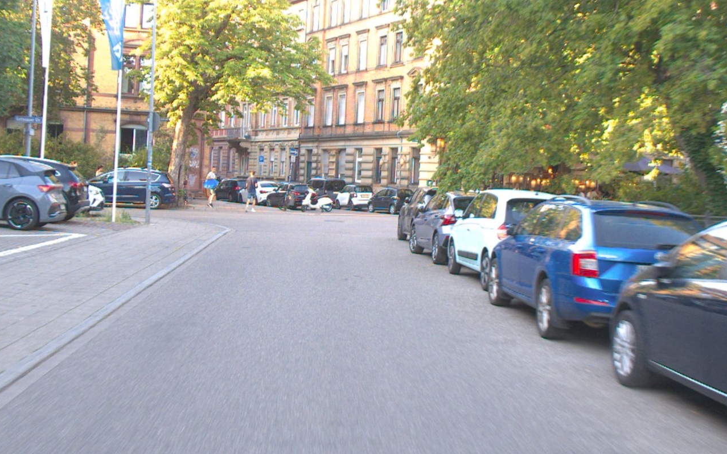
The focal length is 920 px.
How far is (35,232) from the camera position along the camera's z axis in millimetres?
20733

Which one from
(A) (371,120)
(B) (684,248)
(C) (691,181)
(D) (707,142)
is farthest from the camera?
(A) (371,120)

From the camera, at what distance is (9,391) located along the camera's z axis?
6695 mm

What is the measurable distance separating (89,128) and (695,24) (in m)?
41.5

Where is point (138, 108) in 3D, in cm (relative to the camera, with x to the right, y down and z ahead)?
(-1257, -632, 5080)

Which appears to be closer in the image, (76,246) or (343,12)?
(76,246)

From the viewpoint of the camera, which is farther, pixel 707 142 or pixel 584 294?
pixel 707 142

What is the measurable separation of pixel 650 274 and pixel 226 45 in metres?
39.0

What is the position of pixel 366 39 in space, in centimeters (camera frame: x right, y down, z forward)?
(19, -1218, 6216)

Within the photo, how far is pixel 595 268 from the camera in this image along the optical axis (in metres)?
9.33

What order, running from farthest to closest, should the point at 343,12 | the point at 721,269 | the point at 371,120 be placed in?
the point at 343,12 > the point at 371,120 > the point at 721,269

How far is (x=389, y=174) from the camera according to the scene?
59.4 metres

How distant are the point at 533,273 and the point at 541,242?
14.0 inches

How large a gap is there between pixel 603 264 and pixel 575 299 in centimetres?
44

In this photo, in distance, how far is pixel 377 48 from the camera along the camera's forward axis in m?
60.9

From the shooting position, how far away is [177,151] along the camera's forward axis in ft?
136

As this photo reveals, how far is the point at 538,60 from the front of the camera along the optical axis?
712 inches

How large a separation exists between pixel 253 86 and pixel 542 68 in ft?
80.4

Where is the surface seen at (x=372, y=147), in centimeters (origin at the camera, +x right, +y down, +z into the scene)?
(56, -506, 6135)

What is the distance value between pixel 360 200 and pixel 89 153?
699 inches

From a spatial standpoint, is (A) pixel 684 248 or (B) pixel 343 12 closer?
(A) pixel 684 248

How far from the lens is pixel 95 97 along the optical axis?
165 feet

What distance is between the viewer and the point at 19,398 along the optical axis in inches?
257
